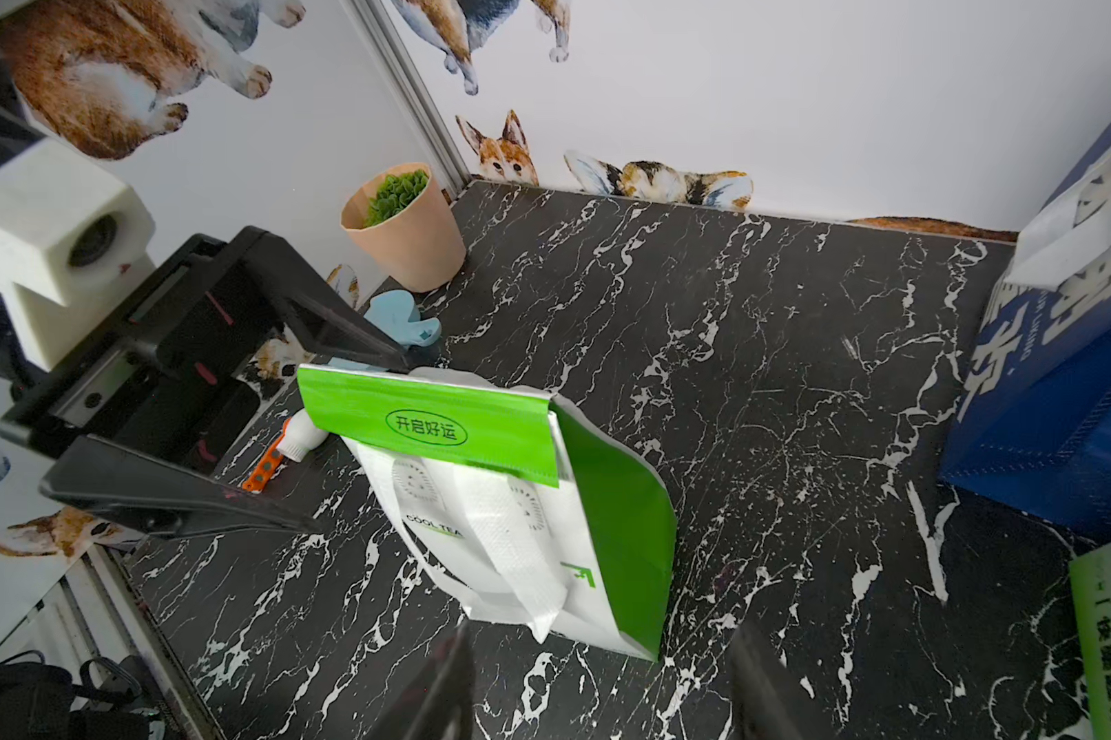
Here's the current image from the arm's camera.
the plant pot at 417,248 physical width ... 12 cm
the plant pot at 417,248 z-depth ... 60 cm
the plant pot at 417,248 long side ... 17 cm
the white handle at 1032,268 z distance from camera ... 26 cm
